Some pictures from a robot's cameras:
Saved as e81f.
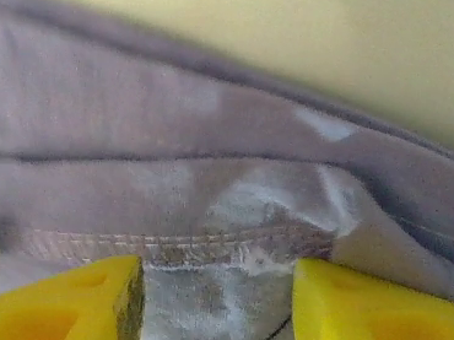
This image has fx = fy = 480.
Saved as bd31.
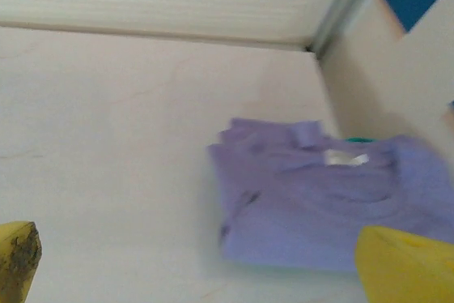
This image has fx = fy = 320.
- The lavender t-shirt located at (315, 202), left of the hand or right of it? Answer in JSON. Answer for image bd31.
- {"result": "right"}
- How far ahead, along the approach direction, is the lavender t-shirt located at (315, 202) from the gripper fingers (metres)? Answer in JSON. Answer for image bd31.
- {"result_m": 0.168}
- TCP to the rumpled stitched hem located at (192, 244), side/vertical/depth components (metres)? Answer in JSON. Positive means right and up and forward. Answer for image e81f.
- {"right_m": -0.006, "up_m": 0.002, "forward_m": 0.007}
